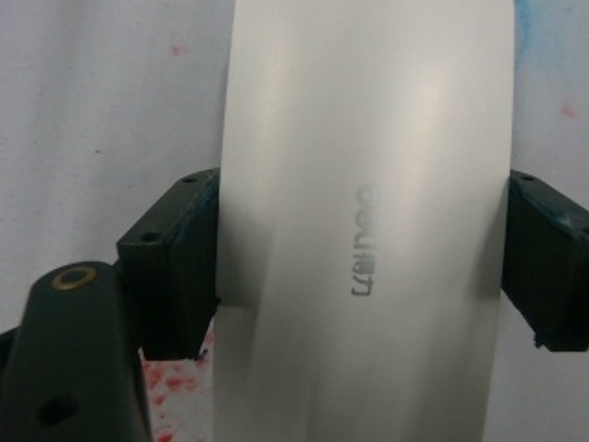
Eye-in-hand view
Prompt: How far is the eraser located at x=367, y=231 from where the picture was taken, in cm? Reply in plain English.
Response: The eraser located at x=367, y=231 appears at a camera distance of 9.2 centimeters.

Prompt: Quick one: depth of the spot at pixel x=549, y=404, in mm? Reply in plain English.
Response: Along the camera's viewing axis, the spot at pixel x=549, y=404 is 113 millimeters out.

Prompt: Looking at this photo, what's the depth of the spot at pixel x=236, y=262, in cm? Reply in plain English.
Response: In camera coordinates, the spot at pixel x=236, y=262 has a depth of 9.7 centimeters.

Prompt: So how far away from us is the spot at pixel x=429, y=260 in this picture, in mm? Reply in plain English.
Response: The estimated depth of the spot at pixel x=429, y=260 from the camera is 91 millimeters.

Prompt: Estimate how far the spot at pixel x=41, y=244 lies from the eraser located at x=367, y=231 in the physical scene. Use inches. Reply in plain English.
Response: The eraser located at x=367, y=231 and the spot at pixel x=41, y=244 sit about 4.0 inches from each other.

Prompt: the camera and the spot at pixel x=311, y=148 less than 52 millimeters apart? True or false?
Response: False

